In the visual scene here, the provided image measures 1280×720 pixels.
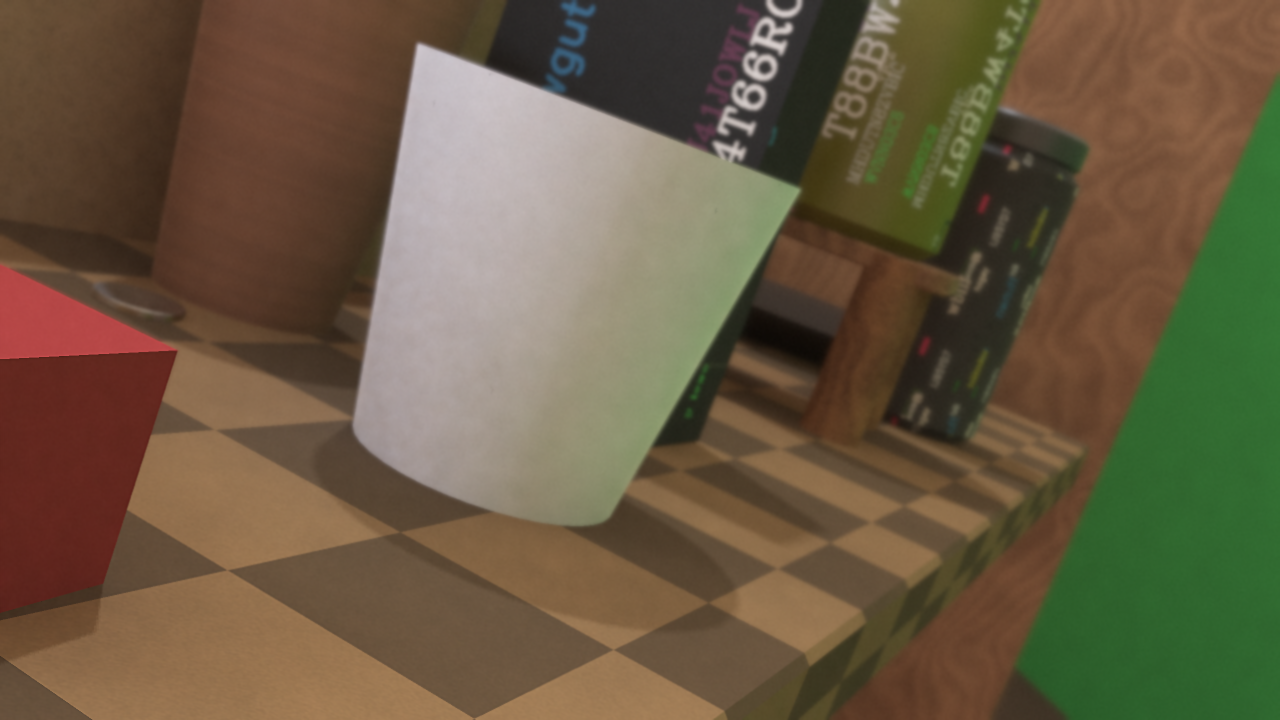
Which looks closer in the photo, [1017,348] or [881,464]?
[881,464]

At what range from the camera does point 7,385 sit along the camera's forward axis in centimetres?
14.6

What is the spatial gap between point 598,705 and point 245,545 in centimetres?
6.0

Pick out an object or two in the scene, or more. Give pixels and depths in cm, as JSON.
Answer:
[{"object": "cup", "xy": [545, 291], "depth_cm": 25.3}]

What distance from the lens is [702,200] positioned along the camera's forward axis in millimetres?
252

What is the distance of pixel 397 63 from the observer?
0.332m

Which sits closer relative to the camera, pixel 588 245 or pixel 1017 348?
pixel 588 245

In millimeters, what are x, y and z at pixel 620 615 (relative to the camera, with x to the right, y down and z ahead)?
(-3, 46, 238)

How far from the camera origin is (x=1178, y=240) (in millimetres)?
837

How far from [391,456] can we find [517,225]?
0.187ft

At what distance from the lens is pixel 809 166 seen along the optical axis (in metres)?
0.494

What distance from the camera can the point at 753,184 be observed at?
0.258m

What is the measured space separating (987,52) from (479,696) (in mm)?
374

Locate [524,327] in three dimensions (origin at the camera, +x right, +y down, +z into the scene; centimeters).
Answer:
(-2.2, -0.6, 25.5)

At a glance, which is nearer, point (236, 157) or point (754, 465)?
point (236, 157)

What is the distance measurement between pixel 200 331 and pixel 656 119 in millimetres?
137

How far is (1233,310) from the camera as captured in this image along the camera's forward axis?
3.126 m

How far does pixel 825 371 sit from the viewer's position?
19.67 inches
